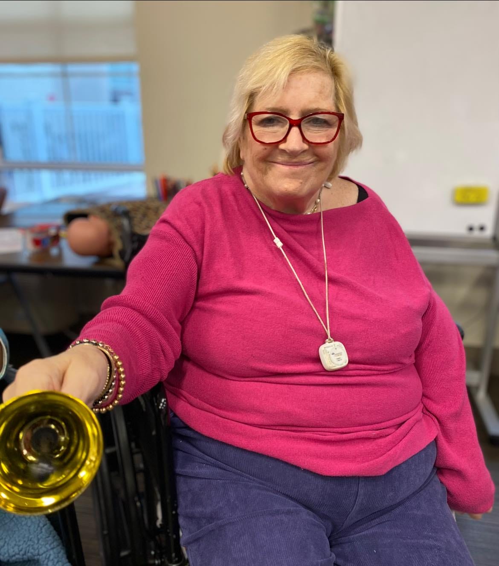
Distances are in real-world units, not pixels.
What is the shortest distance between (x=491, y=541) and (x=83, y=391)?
1480mm

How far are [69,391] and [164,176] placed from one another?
2.03 metres

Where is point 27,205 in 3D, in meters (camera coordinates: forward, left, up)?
(3.37, 1.48, 0.52)

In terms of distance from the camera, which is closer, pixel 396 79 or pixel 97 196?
pixel 396 79

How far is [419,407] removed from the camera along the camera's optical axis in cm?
112

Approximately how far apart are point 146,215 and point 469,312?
1.64 m

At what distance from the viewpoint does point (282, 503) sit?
935 mm

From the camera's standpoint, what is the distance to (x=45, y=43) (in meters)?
3.20

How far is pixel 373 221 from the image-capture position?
3.84 ft

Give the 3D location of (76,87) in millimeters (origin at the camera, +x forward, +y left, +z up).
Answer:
(3580, 1223, 1388)

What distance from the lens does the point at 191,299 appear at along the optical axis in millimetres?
1019

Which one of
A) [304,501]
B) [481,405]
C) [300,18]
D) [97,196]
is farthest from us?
[97,196]

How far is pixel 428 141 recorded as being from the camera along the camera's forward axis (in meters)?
1.90

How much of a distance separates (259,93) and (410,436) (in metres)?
0.76

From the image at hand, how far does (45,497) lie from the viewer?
615 mm

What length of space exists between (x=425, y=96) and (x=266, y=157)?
1.12 metres

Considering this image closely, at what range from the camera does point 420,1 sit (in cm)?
176

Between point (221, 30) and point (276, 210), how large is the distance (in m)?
2.08

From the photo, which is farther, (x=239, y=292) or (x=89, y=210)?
(x=89, y=210)

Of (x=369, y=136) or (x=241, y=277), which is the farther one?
(x=369, y=136)

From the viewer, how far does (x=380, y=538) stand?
0.93 m

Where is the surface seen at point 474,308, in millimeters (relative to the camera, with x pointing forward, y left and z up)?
(2504, -1113, -127)

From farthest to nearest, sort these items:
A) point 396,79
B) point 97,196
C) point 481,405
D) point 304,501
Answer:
point 97,196 → point 481,405 → point 396,79 → point 304,501
